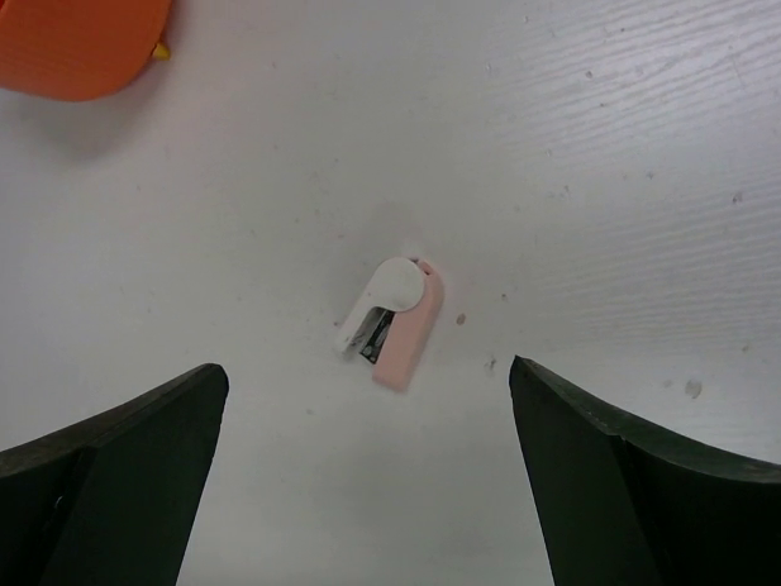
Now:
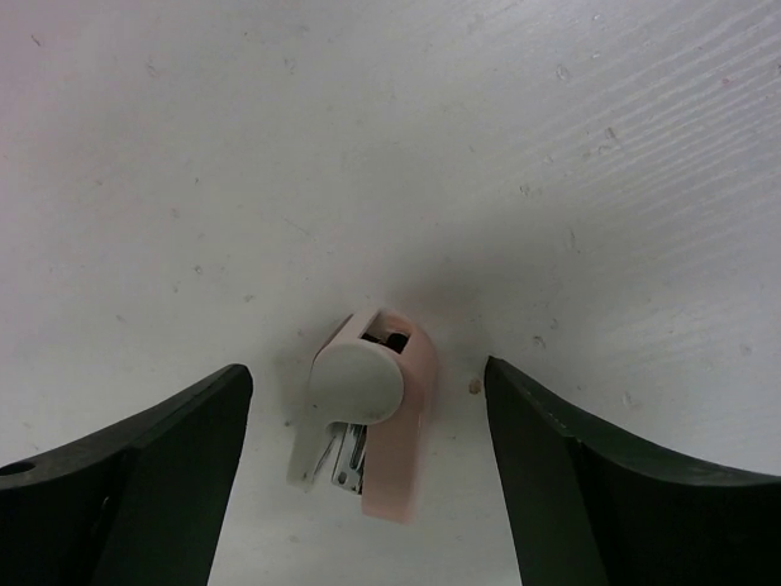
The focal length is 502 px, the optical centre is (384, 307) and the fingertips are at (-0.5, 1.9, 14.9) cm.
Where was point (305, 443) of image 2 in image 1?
[354, 319]
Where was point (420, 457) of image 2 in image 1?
[423, 351]
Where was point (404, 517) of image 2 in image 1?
[402, 389]
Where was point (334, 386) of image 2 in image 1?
[384, 283]
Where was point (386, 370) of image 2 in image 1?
[417, 278]
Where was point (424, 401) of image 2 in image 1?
[431, 314]
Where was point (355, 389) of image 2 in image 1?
[395, 287]
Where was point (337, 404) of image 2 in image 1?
[382, 294]
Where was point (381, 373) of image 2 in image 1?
[413, 280]
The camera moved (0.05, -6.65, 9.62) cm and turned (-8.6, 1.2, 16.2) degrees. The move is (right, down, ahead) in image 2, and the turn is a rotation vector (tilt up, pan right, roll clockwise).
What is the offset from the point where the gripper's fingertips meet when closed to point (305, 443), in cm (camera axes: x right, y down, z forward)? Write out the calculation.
Match in image 1: (354, 319)
Lens distortion: small
Corrected for the turn = (354, 319) rotated by (8.6, -1.2, -16.2) degrees = (337, 254)
Parallax in y = 254 − 443 = -189 px
Pixels from centre = 254 − 307 = -53 px
Depth = (focal length × move down − pixels from centre × move ahead) / parallax = (502 × (-6.65) − (-53) × 9.62) / (-189) = (-3338.3 − (-509.86)) / (-189) = -2828.44 / (-189) = 15.0 cm
Right of the camera = (x − centre x) × depth / focal length = (305 − 384) × 15.0 / 502 = -2.4 cm
Down from the camera = (y − centre y) × depth / focal length = (443 − 307) × 15.0 / 502 = 4.1 cm
From the fingertips = (right, down, depth) − fingertips = (-2.4, 4.1, 15.0) − (-0.5, 1.9, 14.9) = (-1.9, 2.2, 0.1) cm
Between the fingers? maybe
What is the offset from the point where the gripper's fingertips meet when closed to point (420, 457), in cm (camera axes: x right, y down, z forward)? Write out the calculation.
Match in image 1: (423, 351)
Lens distortion: small
Corrected for the turn = (423, 351) rotated by (8.6, -1.2, -16.2) degrees = (413, 265)
Parallax in y = 265 − 457 = -192 px
Pixels from centre = 265 − 307 = -42 px
Depth = (focal length × move down − pixels from centre × move ahead) / parallax = (502 × (-6.65) − (-42) × 9.62) / (-192) = (-3338.3 − (-404.04)) / (-192) = -2934.26 / (-192) = 15.3 cm
Right of the camera = (x − centre x) × depth / focal length = (420 − 384) × 15.3 / 502 = 1.1 cm
Down from the camera = (y − centre y) × depth / focal length = (457 − 307) × 15.3 / 502 = 4.6 cm
From the fingertips = (right, down, depth) − fingertips = (1.1, 4.6, 15.3) − (-0.5, 1.9, 14.9) = (1.6, 2.7, 0.4) cm
Between the fingers? no
